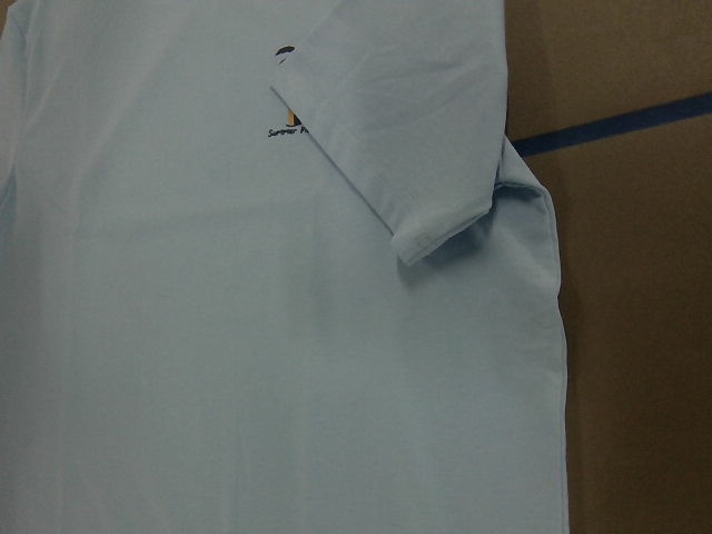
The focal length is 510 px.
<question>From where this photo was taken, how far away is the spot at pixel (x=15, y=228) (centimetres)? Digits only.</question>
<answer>47.1</answer>
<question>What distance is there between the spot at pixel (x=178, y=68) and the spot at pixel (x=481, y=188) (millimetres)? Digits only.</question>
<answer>267</answer>
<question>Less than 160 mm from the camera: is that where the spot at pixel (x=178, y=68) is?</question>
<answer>no</answer>
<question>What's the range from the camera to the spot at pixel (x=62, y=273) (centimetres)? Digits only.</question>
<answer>43.2</answer>
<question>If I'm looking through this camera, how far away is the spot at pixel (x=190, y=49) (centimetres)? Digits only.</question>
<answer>39.5</answer>
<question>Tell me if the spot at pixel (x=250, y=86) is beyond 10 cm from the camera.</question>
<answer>yes</answer>
